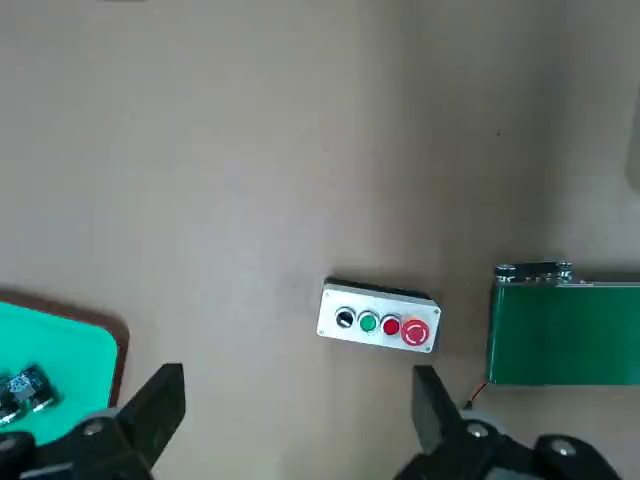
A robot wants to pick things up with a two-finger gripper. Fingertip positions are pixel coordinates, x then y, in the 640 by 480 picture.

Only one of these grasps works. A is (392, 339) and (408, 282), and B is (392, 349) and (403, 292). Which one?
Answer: B

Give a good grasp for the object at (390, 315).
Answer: [[390, 290], [390, 348]]

